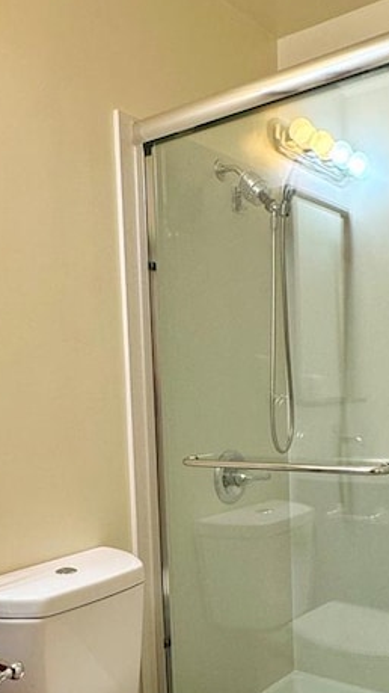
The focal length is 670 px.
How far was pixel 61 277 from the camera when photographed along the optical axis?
5.35 ft

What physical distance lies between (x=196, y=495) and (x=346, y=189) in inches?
38.0

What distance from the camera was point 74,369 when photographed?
5.36 feet

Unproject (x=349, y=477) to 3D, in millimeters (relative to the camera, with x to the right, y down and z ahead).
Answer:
(440, 384, 1843)

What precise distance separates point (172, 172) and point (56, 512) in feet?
3.12

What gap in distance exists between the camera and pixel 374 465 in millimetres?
1784

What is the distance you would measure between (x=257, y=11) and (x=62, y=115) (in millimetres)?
966

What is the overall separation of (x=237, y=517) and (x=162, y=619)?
14.9 inches

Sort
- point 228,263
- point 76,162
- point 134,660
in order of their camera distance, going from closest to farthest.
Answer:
1. point 134,660
2. point 76,162
3. point 228,263

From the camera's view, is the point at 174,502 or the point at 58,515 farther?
the point at 174,502

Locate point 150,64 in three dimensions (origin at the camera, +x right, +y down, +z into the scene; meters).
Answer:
(-0.11, -0.73, 1.94)

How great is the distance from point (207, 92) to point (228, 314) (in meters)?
0.68

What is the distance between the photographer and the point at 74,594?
127cm

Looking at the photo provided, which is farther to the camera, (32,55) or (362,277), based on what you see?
(362,277)

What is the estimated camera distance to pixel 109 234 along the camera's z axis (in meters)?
1.77

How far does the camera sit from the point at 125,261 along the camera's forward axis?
1.80 metres

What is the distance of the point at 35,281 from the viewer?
1.57 m

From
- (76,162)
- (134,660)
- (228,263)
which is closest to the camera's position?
(134,660)

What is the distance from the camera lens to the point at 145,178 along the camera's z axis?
1855mm

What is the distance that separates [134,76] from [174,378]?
791 millimetres

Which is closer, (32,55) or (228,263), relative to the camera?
(32,55)

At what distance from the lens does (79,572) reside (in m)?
1.39

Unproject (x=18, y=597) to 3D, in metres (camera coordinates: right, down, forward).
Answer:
(-0.34, 0.49, 1.23)
